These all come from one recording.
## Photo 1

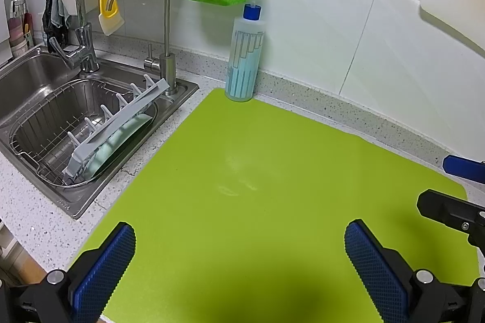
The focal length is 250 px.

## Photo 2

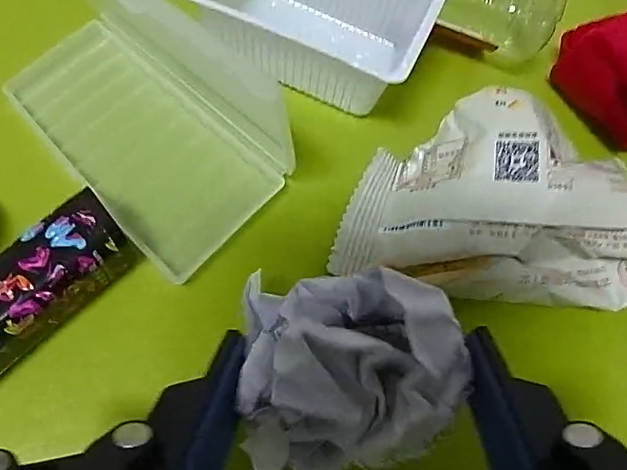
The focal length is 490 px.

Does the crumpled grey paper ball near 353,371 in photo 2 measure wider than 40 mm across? yes
